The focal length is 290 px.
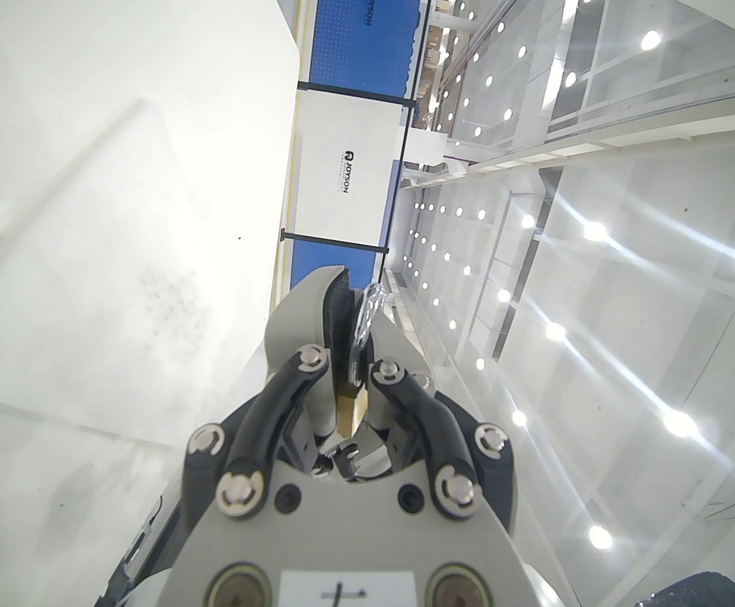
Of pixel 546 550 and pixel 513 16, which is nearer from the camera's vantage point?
pixel 546 550

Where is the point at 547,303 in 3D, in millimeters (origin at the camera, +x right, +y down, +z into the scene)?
(5661, 1, 9136)

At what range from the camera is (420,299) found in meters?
12.656

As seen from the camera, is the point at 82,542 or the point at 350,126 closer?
the point at 82,542

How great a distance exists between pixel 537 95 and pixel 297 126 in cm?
918.2

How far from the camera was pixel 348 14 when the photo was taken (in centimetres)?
244.3

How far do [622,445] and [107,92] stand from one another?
9999mm

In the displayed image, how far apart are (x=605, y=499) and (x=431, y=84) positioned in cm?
1441.9

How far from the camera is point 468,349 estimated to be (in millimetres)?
10978

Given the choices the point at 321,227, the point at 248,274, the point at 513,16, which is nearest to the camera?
the point at 248,274

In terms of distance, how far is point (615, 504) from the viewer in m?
6.603

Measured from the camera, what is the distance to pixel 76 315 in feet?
0.559

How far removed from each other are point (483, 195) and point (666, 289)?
6.532 m

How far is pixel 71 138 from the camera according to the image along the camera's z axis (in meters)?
0.145

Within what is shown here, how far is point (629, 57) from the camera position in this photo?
546.7 centimetres

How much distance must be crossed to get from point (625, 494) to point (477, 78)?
13.980 metres

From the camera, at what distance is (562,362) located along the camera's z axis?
854.4cm

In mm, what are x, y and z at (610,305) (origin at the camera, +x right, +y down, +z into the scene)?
(6418, 51, 7555)

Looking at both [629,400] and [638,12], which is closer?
[638,12]

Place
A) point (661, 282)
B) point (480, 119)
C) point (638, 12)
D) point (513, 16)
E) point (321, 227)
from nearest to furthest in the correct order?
point (321, 227) → point (638, 12) → point (661, 282) → point (513, 16) → point (480, 119)

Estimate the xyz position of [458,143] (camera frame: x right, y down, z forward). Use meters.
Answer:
(3.330, -5.854, 10.451)

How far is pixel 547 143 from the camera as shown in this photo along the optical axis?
819.2 cm

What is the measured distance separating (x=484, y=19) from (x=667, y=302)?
1035.3 cm
